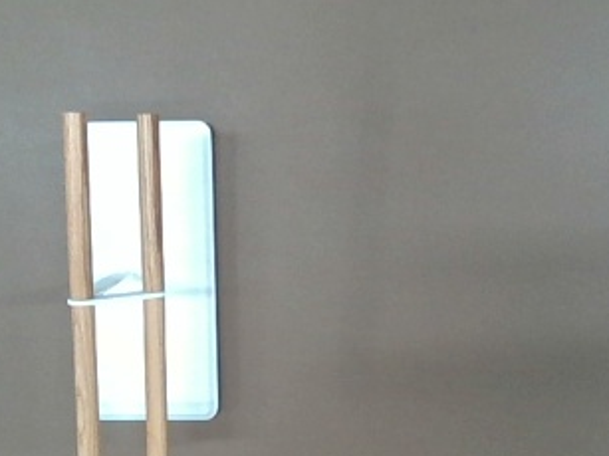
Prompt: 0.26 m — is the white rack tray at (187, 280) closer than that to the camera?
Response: nope

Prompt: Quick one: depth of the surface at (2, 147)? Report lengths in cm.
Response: about 61.5 cm

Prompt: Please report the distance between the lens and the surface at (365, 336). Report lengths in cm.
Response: about 62.2 cm

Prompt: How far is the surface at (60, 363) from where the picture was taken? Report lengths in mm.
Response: about 624 mm

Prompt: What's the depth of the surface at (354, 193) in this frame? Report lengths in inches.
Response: about 24.2 in

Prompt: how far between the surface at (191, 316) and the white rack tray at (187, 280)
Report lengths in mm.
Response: about 29 mm

